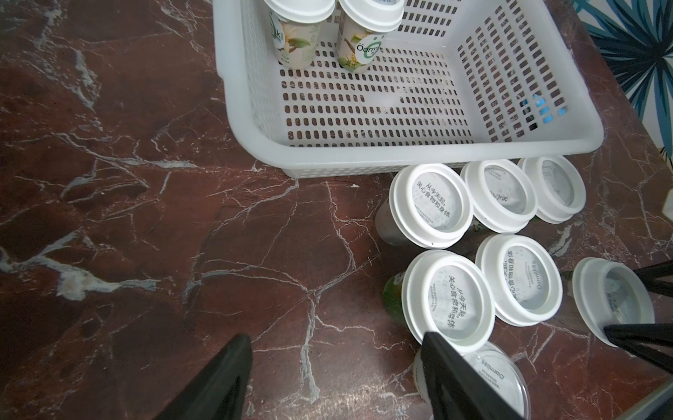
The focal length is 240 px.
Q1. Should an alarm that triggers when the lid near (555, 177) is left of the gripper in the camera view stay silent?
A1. Yes

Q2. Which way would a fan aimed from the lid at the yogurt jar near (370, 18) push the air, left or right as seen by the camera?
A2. Left

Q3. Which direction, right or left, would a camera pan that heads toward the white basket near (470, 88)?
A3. Right

